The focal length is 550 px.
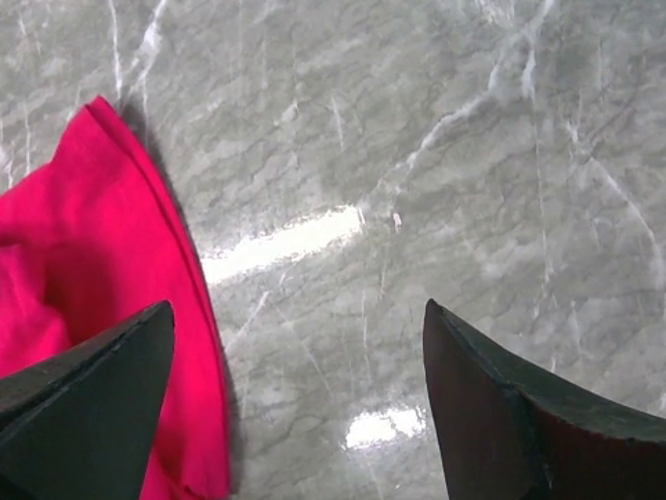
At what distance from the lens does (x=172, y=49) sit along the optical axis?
318 millimetres

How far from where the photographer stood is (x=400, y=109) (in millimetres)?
276

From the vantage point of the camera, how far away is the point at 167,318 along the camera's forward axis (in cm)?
14.3

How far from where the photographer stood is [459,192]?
26.9 cm

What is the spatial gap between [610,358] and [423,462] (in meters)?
0.10

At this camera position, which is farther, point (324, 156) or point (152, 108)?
point (152, 108)

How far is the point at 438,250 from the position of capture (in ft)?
0.90

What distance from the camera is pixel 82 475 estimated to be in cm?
9.1

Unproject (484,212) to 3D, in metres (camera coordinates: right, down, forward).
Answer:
(0.073, -0.018, 0.266)

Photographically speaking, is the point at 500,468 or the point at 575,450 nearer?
the point at 575,450

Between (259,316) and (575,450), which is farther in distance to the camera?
(259,316)

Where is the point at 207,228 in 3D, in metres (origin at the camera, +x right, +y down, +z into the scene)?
(-0.073, -0.013, 0.315)

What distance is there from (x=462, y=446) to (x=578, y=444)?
0.05 metres

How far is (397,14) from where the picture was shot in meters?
0.28

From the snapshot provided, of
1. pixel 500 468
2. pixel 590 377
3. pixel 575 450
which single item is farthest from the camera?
pixel 590 377

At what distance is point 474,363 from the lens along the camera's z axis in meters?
0.10

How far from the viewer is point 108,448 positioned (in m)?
0.10

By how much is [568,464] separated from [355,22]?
26.2 cm

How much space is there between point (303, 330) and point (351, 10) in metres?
0.17

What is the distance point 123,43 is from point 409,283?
22.7 cm

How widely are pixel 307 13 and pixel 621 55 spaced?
0.508 ft

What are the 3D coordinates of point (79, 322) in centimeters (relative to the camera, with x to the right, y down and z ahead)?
(-15.0, 4.3, 31.6)

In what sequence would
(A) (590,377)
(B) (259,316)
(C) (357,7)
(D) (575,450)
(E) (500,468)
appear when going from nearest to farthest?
(D) (575,450) < (E) (500,468) < (A) (590,377) < (C) (357,7) < (B) (259,316)
